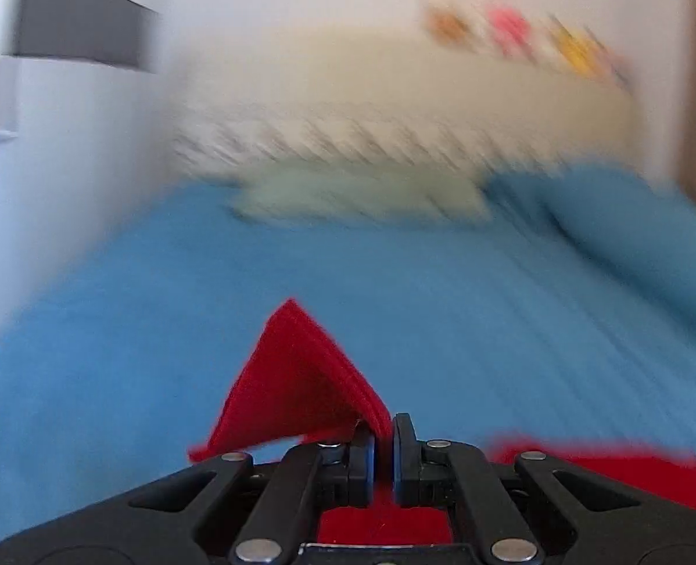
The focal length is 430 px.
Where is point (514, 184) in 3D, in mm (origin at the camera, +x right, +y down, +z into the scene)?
(523, -324, 1289)

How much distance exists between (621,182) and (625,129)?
764 millimetres

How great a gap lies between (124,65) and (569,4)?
5.544 feet

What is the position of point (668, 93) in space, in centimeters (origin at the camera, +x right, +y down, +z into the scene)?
(118.2, -77.2, 119.3)

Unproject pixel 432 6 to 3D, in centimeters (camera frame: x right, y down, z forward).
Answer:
(28.8, -105.8, 137.7)

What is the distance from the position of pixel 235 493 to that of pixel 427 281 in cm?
71.4

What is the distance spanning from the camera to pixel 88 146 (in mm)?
1024

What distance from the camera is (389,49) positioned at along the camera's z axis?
1360 mm

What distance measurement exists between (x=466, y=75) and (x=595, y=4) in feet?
2.518

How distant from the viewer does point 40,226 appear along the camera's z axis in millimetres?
805

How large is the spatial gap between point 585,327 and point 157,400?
631 mm

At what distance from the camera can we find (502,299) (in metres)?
0.713

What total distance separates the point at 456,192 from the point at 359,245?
1.259 ft

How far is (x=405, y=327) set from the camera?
61.3 centimetres

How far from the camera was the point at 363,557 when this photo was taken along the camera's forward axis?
0.186 ft

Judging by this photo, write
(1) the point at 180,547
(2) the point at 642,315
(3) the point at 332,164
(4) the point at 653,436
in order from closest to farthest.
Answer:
(1) the point at 180,547 < (4) the point at 653,436 < (2) the point at 642,315 < (3) the point at 332,164

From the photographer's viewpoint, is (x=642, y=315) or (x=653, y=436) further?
(x=642, y=315)

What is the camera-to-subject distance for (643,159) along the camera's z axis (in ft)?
4.636

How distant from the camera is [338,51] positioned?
135.6 centimetres

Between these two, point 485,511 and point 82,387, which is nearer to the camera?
point 485,511

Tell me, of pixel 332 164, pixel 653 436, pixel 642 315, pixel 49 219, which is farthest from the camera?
pixel 332 164

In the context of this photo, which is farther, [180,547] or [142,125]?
[142,125]

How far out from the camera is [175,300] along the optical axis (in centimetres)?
64.5
